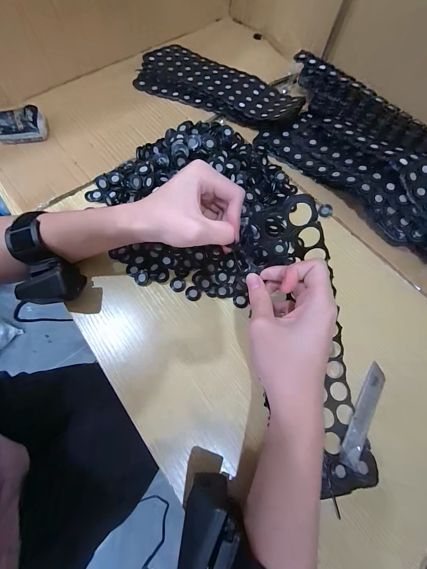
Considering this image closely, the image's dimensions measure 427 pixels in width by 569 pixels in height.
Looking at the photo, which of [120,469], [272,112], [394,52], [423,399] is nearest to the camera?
[423,399]

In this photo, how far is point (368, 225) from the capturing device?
322mm

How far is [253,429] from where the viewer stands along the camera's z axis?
0.231 m

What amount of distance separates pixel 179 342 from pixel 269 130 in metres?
0.370

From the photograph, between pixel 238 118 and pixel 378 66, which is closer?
pixel 238 118

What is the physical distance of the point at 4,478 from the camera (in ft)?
0.904

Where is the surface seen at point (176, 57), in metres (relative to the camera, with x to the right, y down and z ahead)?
(-0.069, -0.429, 0.428)

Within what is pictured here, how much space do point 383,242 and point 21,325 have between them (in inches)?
49.43

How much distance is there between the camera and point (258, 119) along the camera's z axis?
0.388m

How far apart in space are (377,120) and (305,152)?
0.368 feet

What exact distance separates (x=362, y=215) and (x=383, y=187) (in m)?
0.042

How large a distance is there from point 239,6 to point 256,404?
779 mm

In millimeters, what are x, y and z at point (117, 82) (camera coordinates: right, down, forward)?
(-176, -370, 416)

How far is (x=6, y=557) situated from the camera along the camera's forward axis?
0.241 metres

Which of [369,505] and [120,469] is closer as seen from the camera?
[369,505]

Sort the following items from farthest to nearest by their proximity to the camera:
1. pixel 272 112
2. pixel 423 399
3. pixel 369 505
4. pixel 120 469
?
pixel 272 112 > pixel 120 469 > pixel 423 399 > pixel 369 505

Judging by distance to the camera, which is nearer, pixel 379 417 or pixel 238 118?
pixel 379 417

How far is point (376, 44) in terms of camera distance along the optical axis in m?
0.436

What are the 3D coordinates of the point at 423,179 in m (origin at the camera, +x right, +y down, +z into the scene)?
(0.273, -0.137, 0.295)

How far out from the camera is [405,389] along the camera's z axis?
0.813 feet

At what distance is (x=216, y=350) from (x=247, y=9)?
2.380 feet

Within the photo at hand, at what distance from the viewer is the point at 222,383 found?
24.5 centimetres

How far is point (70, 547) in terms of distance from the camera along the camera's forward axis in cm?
27.4
